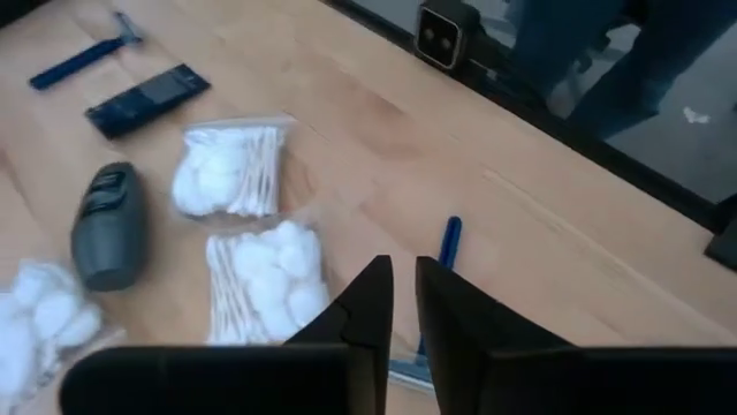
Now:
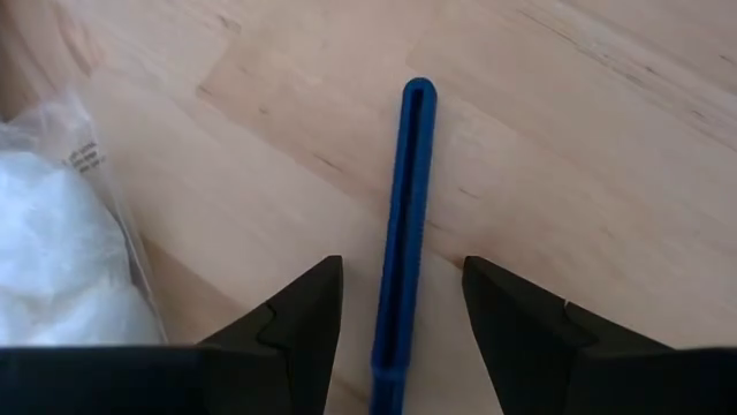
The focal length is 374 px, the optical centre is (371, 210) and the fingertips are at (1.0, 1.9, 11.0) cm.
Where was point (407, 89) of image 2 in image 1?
[449, 220]
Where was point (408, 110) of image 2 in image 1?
[449, 228]
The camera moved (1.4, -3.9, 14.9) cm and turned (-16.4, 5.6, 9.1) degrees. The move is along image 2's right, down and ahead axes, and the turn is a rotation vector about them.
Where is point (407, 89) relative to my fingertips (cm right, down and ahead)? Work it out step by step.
In image 1: (449, 220)
Lens distortion: small
Without the rotation = (449, 220) rotated by (16.4, -5.6, -9.1) degrees = (406, 102)
Parallax in y = 102 - 89 = 13 px
Pixels from centre = 102 - 210 = -108 px
Depth = (focal length × move down - pixels from centre × move ahead) / parallax = (374 × (-3.9) - (-108) × 14.9) / 13 = (-1458.6 - (-1609.2)) / 13 = 150.6 / 13 = 11.6 cm
Right of the camera = (x - centre x) × depth / focal length = (407 - 371) × 11.6 / 374 = 1.1 cm
Down from the camera = (y - centre y) × depth / focal length = (89 - 210) × 11.6 / 374 = -3.8 cm
From the fingertips = (right, down, depth) - fingertips = (1.1, -3.8, 11.6) - (1.0, 1.9, 11.0) = (0.1, -5.7, 0.6) cm
Would closing now pinch that exact spot? no
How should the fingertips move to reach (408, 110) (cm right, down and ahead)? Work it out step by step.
In image 1: (449, 228)
Lens distortion: small
Without the rotation = (449, 228) rotated by (16.4, -5.6, -9.1) degrees = (407, 110)
Parallax in x = 407 - 408 = -1 px, too small to triangulate
Estimated depth ≈ 11.0 cm
Right of the camera = (x - centre x) × depth / focal length = (408 - 371) × 11.0 / 374 = 1.1 cm
Down from the camera = (y - centre y) × depth / focal length = (110 - 210) × 11.0 / 374 = -2.9 cm
From the fingertips = (right, down, depth) - fingertips = (1.1, -2.9, 11.0) - (1.0, 1.9, 11.0) = (0.1, -4.8, 0.0) cm
Would closing now pinch that exact spot? no
